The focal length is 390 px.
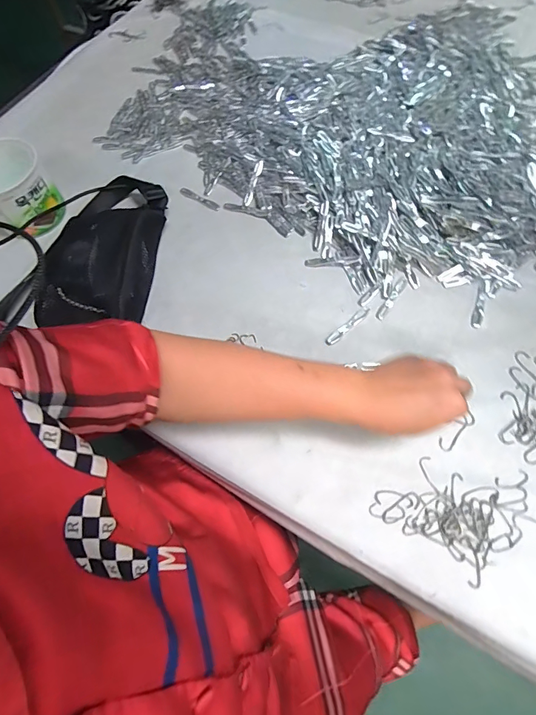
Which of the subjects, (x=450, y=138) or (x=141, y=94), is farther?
(x=141, y=94)

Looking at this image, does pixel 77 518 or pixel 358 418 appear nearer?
pixel 77 518

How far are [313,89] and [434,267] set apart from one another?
1.219 ft

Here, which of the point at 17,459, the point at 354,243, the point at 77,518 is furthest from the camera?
the point at 354,243

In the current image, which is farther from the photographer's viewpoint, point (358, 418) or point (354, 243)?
point (354, 243)

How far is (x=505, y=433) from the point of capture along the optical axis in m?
0.429

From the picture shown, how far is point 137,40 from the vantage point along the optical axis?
26.95 inches

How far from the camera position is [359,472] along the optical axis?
415mm

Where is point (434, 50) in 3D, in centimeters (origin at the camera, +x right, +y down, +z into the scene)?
(28.6, -53.4, 62.9)

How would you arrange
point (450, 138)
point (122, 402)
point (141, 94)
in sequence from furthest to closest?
point (141, 94) > point (450, 138) > point (122, 402)

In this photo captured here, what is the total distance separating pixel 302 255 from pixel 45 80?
0.619 metres

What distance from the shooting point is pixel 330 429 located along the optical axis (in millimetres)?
426

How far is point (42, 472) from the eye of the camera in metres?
0.214

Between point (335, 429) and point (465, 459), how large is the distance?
13.3 centimetres

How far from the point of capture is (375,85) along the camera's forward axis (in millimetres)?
606

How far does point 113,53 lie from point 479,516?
93.5 centimetres

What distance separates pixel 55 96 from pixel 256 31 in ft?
1.335

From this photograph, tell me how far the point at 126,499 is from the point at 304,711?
1.105 feet

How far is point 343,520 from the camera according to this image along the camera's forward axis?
40.2 centimetres

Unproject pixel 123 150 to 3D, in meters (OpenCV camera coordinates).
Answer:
(-0.232, -0.331, 0.577)

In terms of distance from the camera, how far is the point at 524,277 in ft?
1.617

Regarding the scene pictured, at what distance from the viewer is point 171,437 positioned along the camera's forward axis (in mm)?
422

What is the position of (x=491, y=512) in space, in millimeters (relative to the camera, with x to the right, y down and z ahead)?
(213, 145, 403)
